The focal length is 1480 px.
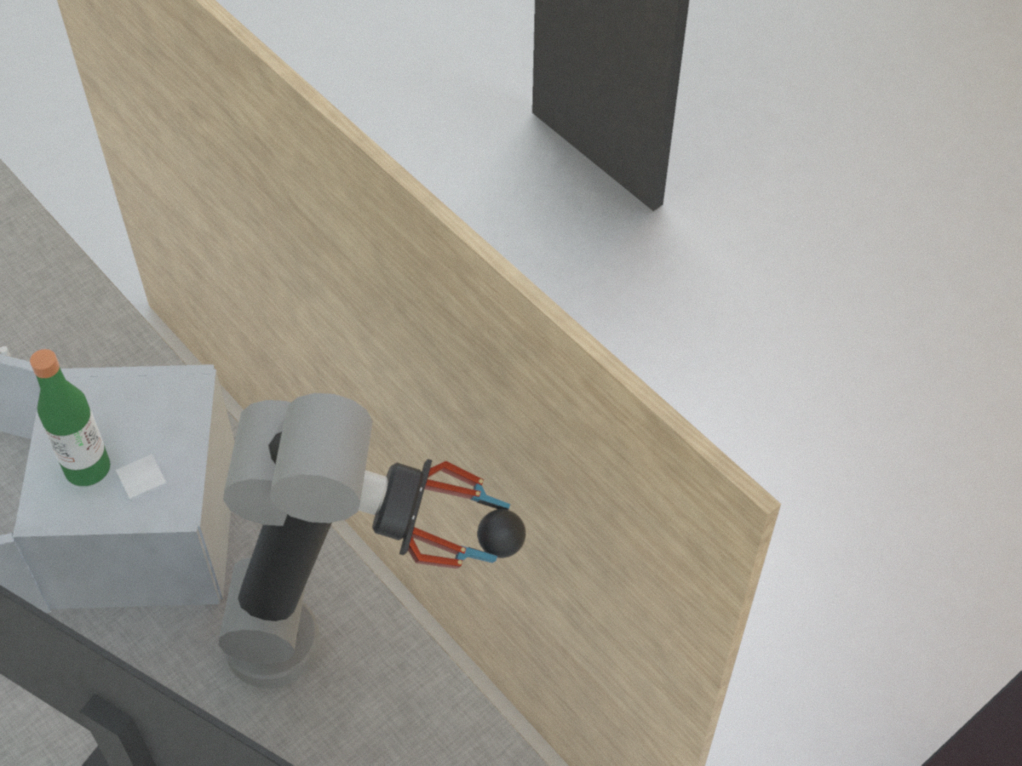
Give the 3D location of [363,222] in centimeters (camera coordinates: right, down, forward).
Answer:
(-19.3, -21.0, 193.0)

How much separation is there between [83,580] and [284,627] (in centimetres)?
30.2

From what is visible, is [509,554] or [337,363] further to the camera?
[337,363]

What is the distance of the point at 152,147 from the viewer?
8.153 feet

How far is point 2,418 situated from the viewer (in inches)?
84.42

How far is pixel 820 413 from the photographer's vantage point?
295.1 centimetres

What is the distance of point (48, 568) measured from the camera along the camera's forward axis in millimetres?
1919

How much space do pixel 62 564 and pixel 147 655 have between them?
17.0 centimetres

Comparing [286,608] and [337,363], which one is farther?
[337,363]

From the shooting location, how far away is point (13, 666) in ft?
5.811

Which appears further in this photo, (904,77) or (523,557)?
(904,77)

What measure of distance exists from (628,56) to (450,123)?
1.855 feet

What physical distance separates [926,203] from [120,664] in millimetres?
2333

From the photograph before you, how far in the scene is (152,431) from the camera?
1.950 metres

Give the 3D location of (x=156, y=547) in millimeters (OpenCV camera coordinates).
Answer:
(-454, 211, 1888)

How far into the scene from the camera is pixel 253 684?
193.5cm

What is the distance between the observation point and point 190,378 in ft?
6.571
